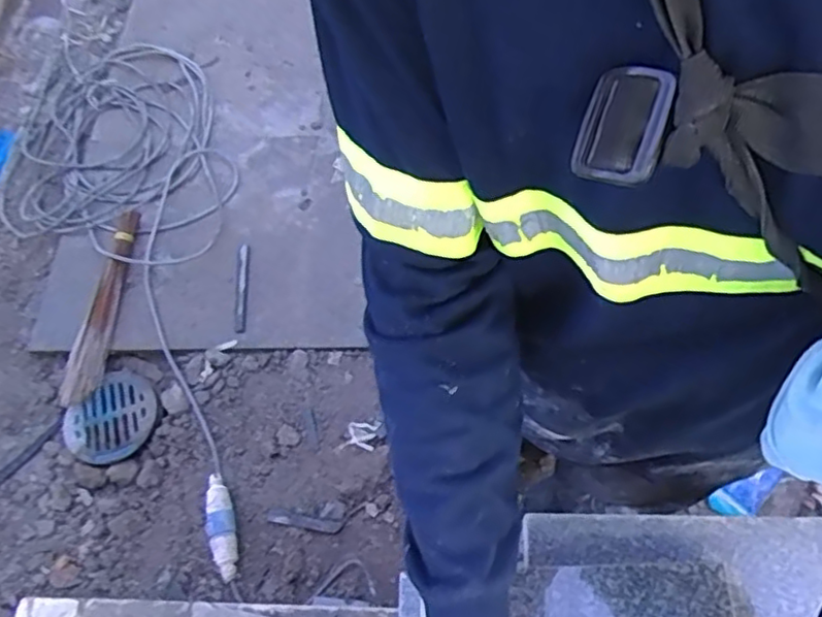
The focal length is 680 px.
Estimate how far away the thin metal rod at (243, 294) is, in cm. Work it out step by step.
Opposite edges: (245, 243), (239, 334)
Actual span ~ 20.7 cm
Span in the image = sqrt((245 - 239)**2 + (334 - 243)**2) = 91 px
Distance = focal length * actual span / span in the image = 680 * 20.7 / 91 = 154.7 cm
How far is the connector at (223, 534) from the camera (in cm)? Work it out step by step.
Opposite edges: (214, 473), (227, 583)
Actual span ~ 21.2 cm
Span in the image = sqrt((227 - 214)**2 + (583 - 473)**2) = 111 px
Distance = focal length * actual span / span in the image = 680 * 21.2 / 111 = 129.9 cm
